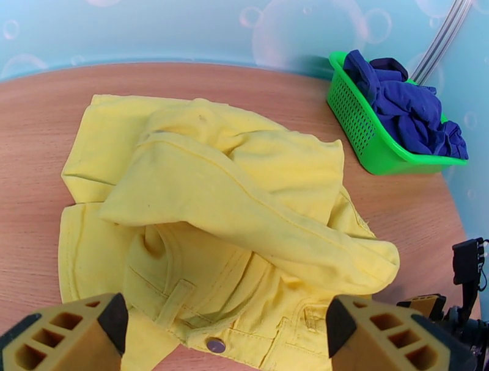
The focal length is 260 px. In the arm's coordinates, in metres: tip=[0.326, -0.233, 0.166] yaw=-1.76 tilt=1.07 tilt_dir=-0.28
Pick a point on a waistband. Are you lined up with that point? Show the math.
Waistband: pixel (257, 348)
Spot straight below the gripper: (210, 324)
Offset right in the picture ≈ 0.041 m
Offset up in the picture ≈ -0.024 m
Picture right, in the arm's axes = (cos(yaw), sin(yaw)) = (cos(-1.76), sin(-1.76)) = (-0.188, -0.982)
Picture up, in the arm's axes = (-sin(yaw), cos(yaw)) = (0.982, -0.188)
Move = offset right × picture right + offset up × picture up = 0.041 × (-0.188, -0.982) + (-0.024) × (0.982, -0.188) = (-0.031, -0.036) m
Goal = tip + move = (0.326, -0.233) + (-0.031, -0.036) = (0.295, -0.269) m
Length of the move = √((-0.031)² + (-0.036)²) = 0.048 m
Lined up (within 0.02 m)? 0.048 ≥ 0.02, so no
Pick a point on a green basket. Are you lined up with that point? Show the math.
Green basket: pixel (357, 116)
Spot straight below the gripper: (210, 324)
Offset right in the picture ≈ 0.224 m
Offset up in the picture ≈ 0.284 m
Picture right, in the arm's axes = (cos(yaw), sin(yaw)) = (cos(-1.76), sin(-1.76)) = (-0.188, -0.982)
Picture up, in the arm's axes = (-sin(yaw), cos(yaw)) = (0.982, -0.188)
Move = offset right × picture right + offset up × picture up = 0.224 × (-0.188, -0.982) + 0.284 × (0.982, -0.188) = (0.237, -0.273) m
Goal = tip + move = (0.326, -0.233) + (0.237, -0.273) = (0.563, -0.506) m
Length of the move = √(0.237² + (-0.273)²) = 0.362 m
Lined up (within 0.02 m)? 0.362 ≥ 0.02, so no
